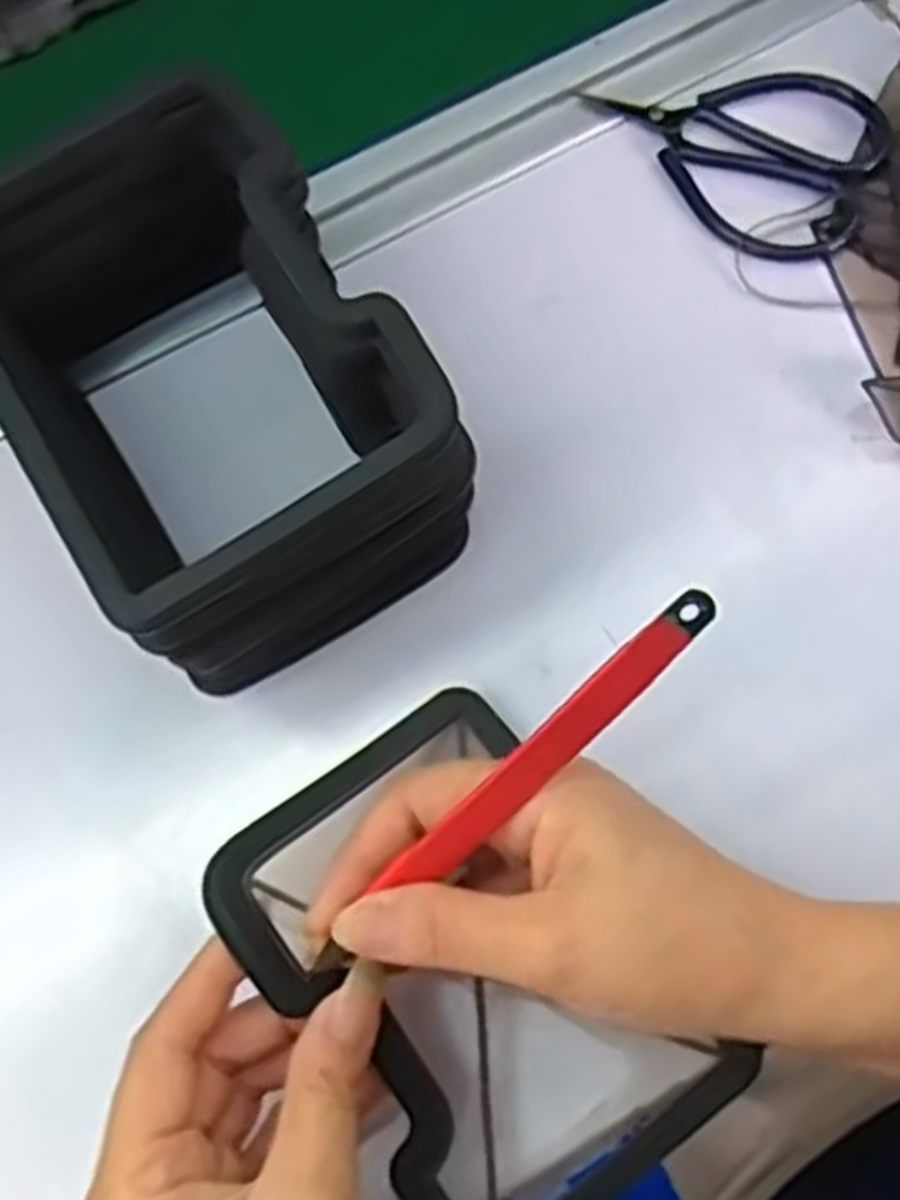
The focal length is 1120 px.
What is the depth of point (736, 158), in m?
0.402
